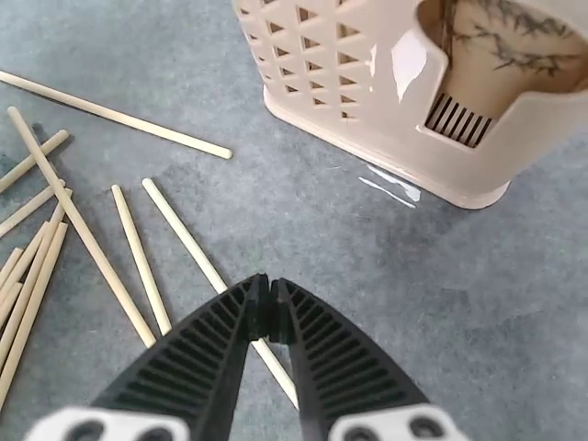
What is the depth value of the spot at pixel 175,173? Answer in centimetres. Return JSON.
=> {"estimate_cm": 24.6}
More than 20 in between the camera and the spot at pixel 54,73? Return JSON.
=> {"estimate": false}
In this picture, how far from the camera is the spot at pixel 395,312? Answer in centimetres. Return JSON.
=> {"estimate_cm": 21.4}
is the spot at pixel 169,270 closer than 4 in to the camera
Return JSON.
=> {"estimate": false}
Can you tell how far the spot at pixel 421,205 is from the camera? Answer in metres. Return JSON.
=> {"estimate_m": 0.226}
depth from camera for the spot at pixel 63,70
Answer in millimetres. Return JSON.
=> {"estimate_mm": 273}
